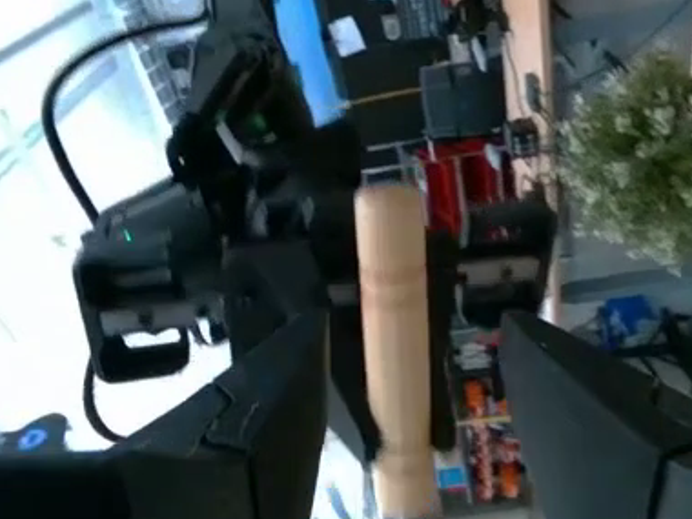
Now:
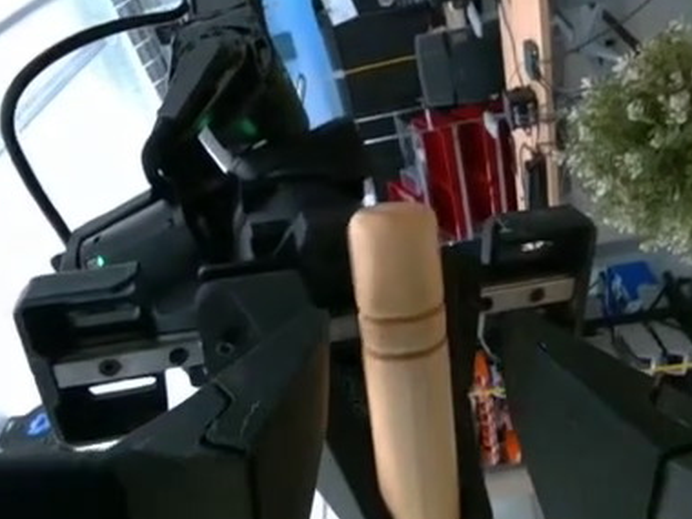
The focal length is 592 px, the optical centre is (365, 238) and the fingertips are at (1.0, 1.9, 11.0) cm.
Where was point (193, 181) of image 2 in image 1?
[210, 170]
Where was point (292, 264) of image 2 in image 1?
[302, 237]
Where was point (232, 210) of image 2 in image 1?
[245, 196]
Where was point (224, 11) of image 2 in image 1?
[242, 20]
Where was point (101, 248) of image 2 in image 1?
[127, 226]
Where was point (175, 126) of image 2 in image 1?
[197, 119]
